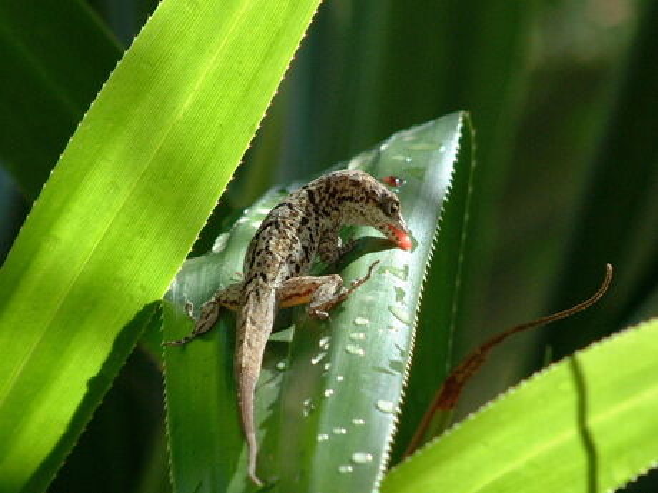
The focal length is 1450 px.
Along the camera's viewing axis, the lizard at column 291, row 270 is 24 cm out.
